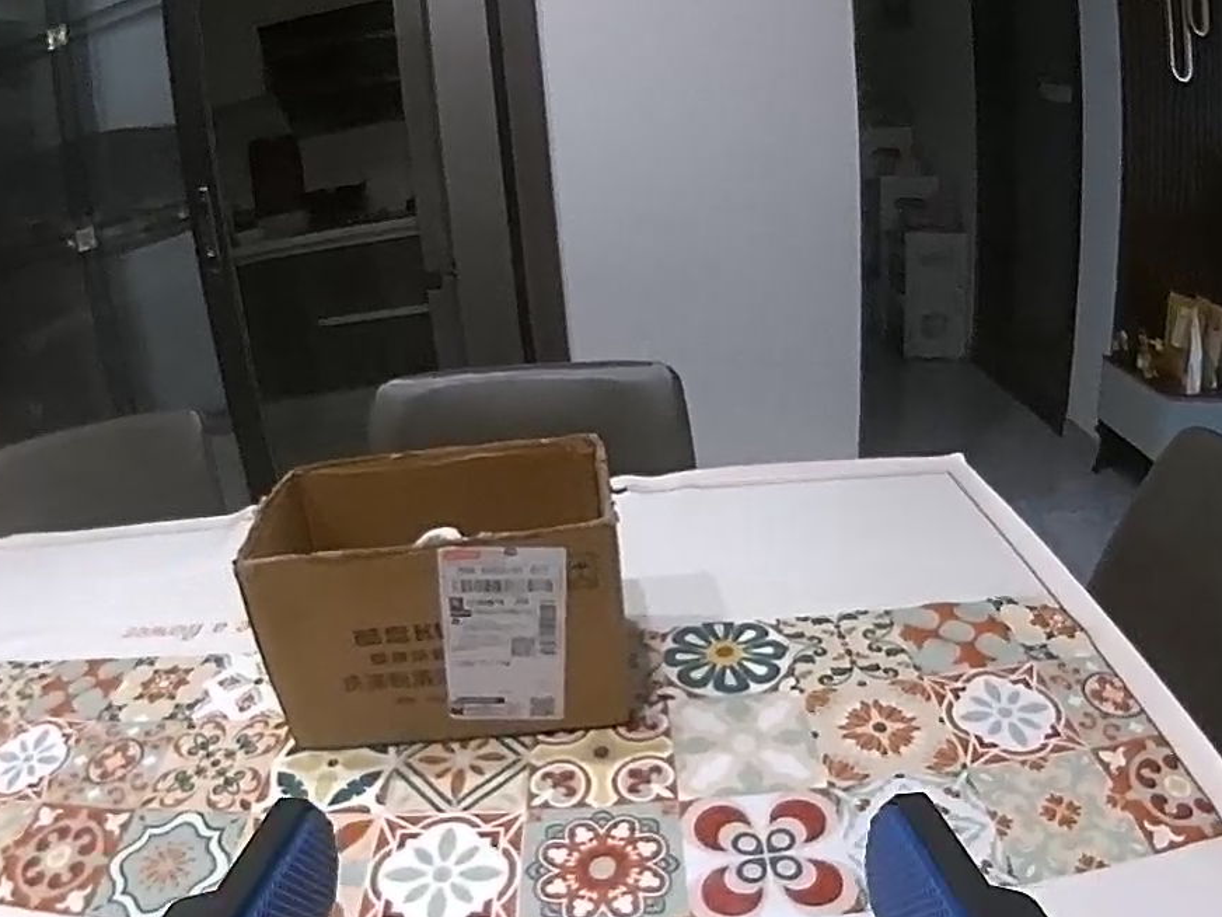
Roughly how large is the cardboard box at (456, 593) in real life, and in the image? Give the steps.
Actual size ~ 22.8 cm
Opposite edges: (248, 613), (619, 578)
Size in pixels = sqrt((619 - 248)**2 + (613 - 578)**2) = 373 px
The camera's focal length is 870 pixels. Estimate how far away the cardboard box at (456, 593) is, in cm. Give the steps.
Distance from the camera = focal length * actual size / size in pixels = 870 * 22.8 / 373 = 53.2 cm
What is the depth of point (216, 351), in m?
1.755
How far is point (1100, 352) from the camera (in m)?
2.423
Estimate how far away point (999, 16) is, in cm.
262.8
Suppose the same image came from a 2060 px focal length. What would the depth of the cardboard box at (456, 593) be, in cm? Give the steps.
Distance from the camera = focal length * actual size / size in pixels = 2060 * 22.8 / 373 = 125.9 cm
